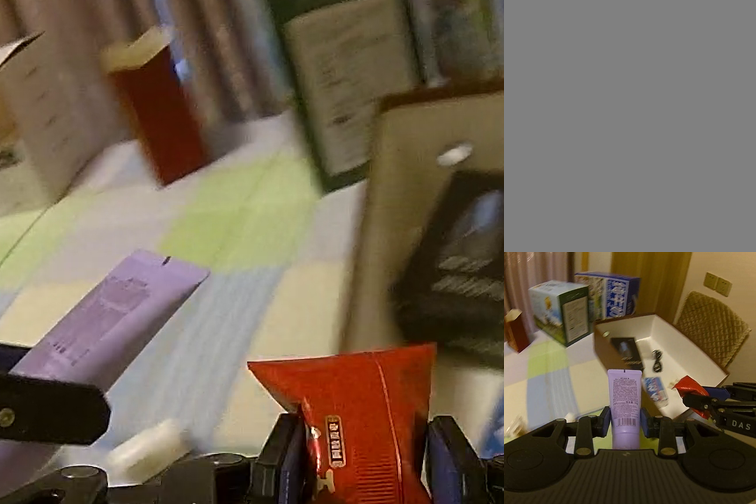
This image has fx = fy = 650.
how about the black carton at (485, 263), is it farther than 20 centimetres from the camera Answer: Yes.
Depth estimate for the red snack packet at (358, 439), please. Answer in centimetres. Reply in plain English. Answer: 12.9 centimetres, roughly.
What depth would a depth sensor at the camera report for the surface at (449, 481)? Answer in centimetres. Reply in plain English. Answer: Estimated at 10.4 centimetres.
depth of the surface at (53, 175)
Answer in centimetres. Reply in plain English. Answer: Roughly 78.5 centimetres from the viewpoint.
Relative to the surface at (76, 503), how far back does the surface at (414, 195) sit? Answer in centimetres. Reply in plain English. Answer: Roughly 40.5 centimetres.
